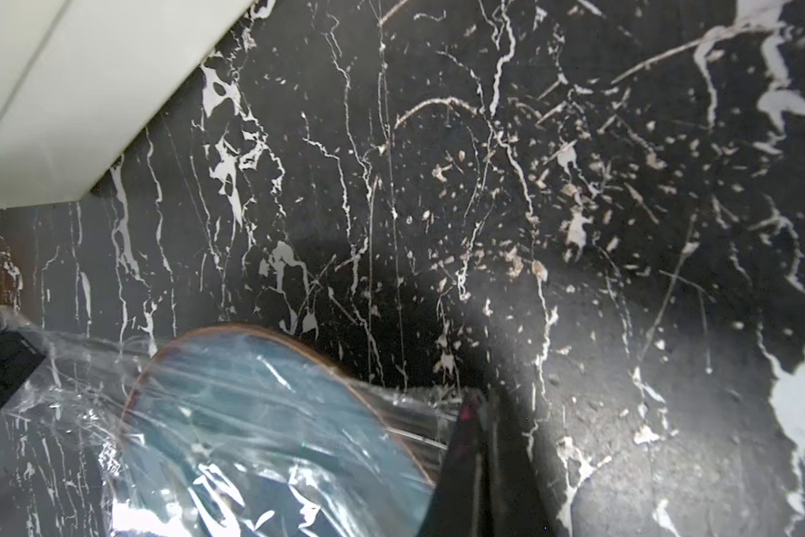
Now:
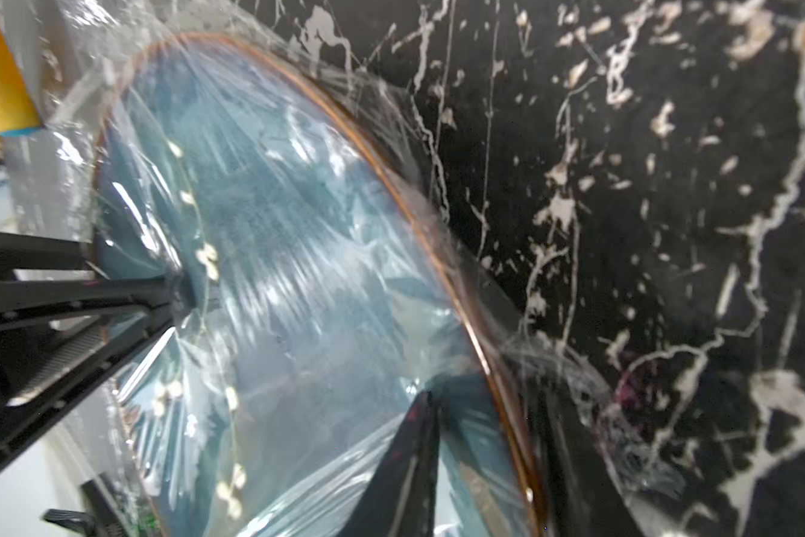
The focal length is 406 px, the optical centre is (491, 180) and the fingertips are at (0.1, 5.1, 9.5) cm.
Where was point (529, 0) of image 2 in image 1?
[412, 245]
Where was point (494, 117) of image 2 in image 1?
[402, 309]
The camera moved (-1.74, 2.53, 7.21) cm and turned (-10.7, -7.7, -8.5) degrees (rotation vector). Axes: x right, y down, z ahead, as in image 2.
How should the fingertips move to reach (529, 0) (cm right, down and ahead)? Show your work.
Match in image 1: (412, 245)
Lens distortion: small, but non-square pixels can throw off triangulation
Depth by eye ≈ 8.4 cm
Right of the camera ≈ 0.8 cm
Down from the camera ≈ -3.5 cm
From the fingertips = (right, down, depth) − fingertips = (0.8, -3.5, 8.4) − (0.1, 5.1, 9.5) = (0.7, -8.6, -1.1) cm
Would closing now pinch that exact spot? no
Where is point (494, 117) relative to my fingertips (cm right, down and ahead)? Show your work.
Match in image 1: (402, 309)
Lens distortion: small, but non-square pixels can throw off triangulation
Depth by eye ≈ 9.2 cm
Right of the camera = (x − centre x) × depth / focal length = (494 − 491) × 9.2 / 406 = 0.1 cm
Down from the camera = (y − centre y) × depth / focal length = (117 − 180) × 9.2 / 406 = -1.4 cm
From the fingertips = (right, down, depth) − fingertips = (0.1, -1.4, 9.2) − (0.1, 5.1, 9.5) = (0.0, -6.5, -0.3) cm
Would closing now pinch that exact spot? no
